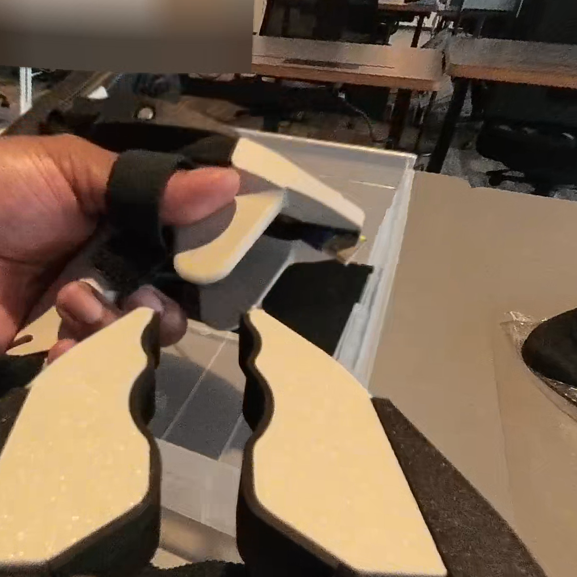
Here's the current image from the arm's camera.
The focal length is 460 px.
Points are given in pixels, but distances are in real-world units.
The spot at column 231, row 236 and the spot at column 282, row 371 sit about 3.1 in from each other.
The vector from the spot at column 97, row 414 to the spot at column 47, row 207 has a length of 4.1 in.
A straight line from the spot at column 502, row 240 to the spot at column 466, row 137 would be 143.3 in long.
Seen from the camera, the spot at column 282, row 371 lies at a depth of 4.0 in.
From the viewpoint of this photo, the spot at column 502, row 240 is 21.0 in away.
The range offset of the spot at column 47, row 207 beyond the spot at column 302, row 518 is 3.4 in.
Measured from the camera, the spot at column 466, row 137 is 152.6 in away.
